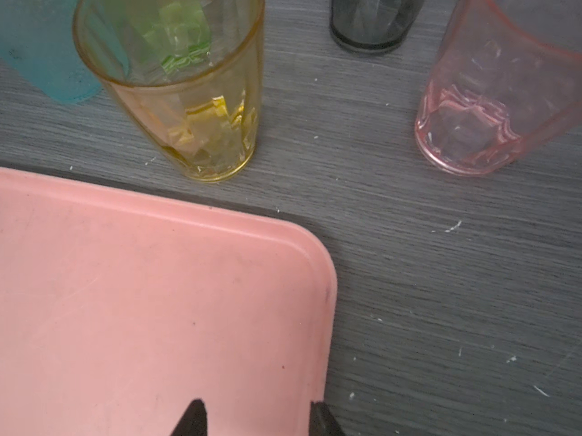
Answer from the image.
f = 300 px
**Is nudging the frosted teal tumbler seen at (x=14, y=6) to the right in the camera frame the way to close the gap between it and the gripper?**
yes

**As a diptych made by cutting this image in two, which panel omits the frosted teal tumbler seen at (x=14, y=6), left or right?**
right

